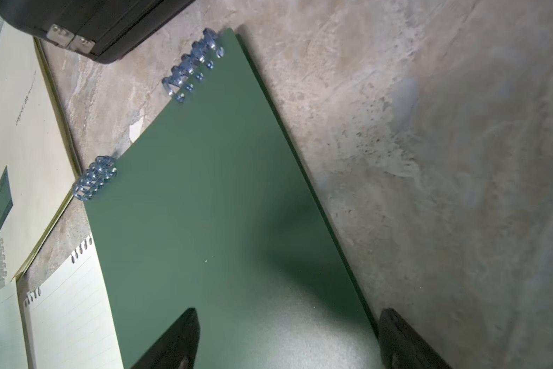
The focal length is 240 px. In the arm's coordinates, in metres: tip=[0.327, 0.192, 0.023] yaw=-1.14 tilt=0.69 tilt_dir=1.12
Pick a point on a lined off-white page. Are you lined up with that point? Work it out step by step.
Lined off-white page: pixel (76, 361)
Spot straight below the gripper: (306, 304)
Error right in the picture ≈ -0.221 m
Error up in the picture ≈ -0.089 m
Picture right, in the arm's axes = (cos(yaw), sin(yaw)) = (cos(-1.14), sin(-1.14)) = (0.418, -0.909)
Picture up, in the arm's axes = (-sin(yaw), cos(yaw)) = (0.909, 0.418)
Move = error right · picture right + error up · picture up = -0.221 · (0.418, -0.909) + (-0.089) · (0.909, 0.418) = (-0.173, 0.164) m
Goal = tip + move = (0.327, 0.192) + (-0.173, 0.164) = (0.154, 0.356) m
Distance to move = √((-0.173)² + 0.164²) = 0.238 m
Lined up (within 0.02 m)? 0.238 ≥ 0.02, so no
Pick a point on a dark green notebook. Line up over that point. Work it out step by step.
Dark green notebook: pixel (210, 229)
Spot straight below the gripper: (306, 304)
Error right in the picture ≈ -0.061 m
Error up in the picture ≈ 0.029 m
Picture right, in the arm's axes = (cos(yaw), sin(yaw)) = (cos(-1.14), sin(-1.14)) = (0.418, -0.909)
Picture up, in the arm's axes = (-sin(yaw), cos(yaw)) = (0.909, 0.418)
Move = error right · picture right + error up · picture up = -0.061 · (0.418, -0.909) + 0.029 · (0.909, 0.418) = (0.001, 0.068) m
Goal = tip + move = (0.327, 0.192) + (0.001, 0.068) = (0.328, 0.260) m
Distance to move = √(0.001² + 0.068²) = 0.068 m
Lined up before the move (within 0.02 m)? 0.068 ≥ 0.02, so no
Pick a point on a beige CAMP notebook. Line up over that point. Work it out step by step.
Beige CAMP notebook: pixel (34, 165)
Spot straight below the gripper: (306, 304)
Error right in the picture ≈ -0.320 m
Error up in the picture ≈ 0.081 m
Picture right, in the arm's axes = (cos(yaw), sin(yaw)) = (cos(-1.14), sin(-1.14)) = (0.418, -0.909)
Picture up, in the arm's axes = (-sin(yaw), cos(yaw)) = (0.909, 0.418)
Move = error right · picture right + error up · picture up = -0.320 · (0.418, -0.909) + 0.081 · (0.909, 0.418) = (-0.060, 0.325) m
Goal = tip + move = (0.327, 0.192) + (-0.060, 0.325) = (0.267, 0.517) m
Distance to move = √((-0.060)² + 0.325²) = 0.330 m
Lined up before the move (within 0.02 m)? 0.330 ≥ 0.02, so no
